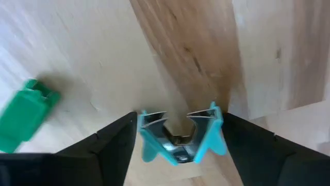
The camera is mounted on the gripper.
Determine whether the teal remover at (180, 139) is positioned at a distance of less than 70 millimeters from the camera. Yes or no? No
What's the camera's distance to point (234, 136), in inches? 3.6 inches
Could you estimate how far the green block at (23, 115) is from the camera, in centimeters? 8.8 centimeters
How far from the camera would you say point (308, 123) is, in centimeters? 11.2 centimeters
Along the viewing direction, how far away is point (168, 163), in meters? 0.133 meters
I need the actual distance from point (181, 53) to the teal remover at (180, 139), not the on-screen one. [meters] 0.053 meters
